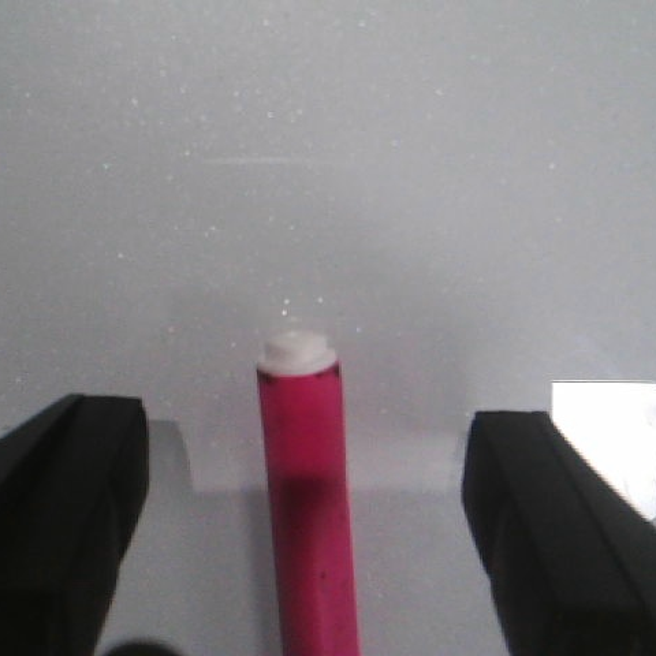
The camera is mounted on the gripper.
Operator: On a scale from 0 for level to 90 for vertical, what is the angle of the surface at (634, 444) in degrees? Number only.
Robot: 1
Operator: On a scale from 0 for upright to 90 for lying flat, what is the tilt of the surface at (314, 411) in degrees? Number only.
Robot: 73
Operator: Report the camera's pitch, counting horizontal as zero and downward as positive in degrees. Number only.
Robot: 80
